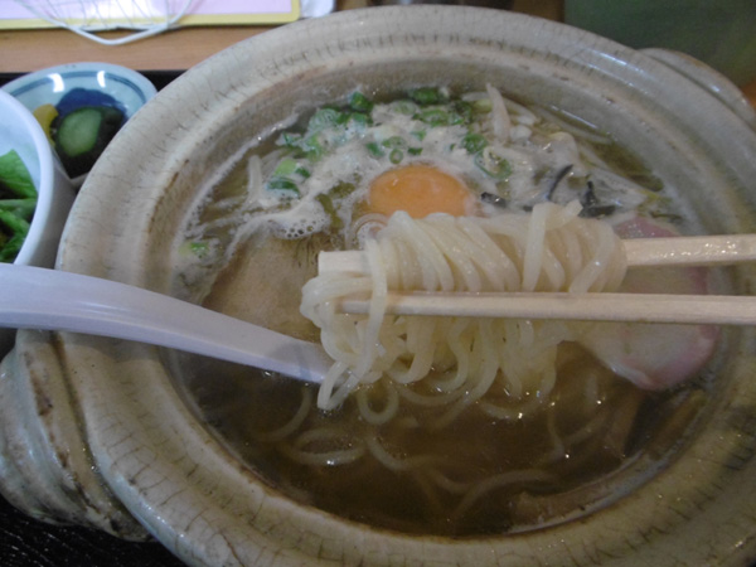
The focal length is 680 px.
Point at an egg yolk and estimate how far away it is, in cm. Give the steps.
Location: (420, 193)
Opposite edges: (371, 189), (474, 198)
Size in the image = √((474 − 371)² + (198 − 189)²) = 103 px
True size ≈ 3.8 cm
Distance from the camera = focal length × true size / size in the image = 680 × 3.8 / 103 = 25.1 cm
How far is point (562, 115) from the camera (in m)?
0.26
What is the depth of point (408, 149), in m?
0.26
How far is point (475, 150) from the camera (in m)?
0.26
